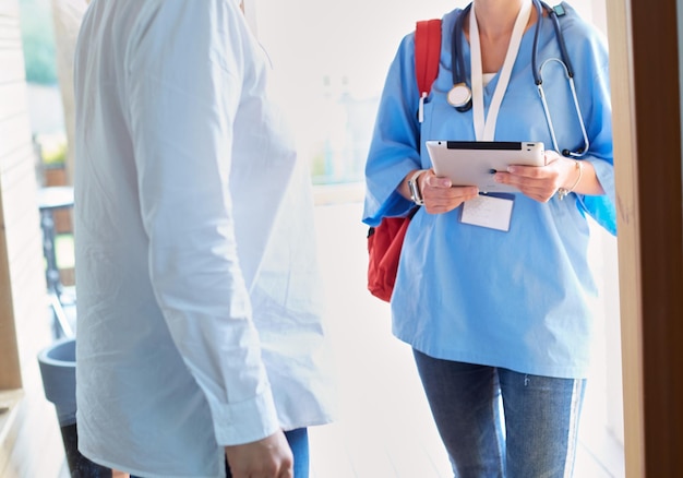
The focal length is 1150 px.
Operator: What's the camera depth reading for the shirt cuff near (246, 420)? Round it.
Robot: Close to 1.7 m.
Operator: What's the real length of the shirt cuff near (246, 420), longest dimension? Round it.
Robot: 0.1 m.
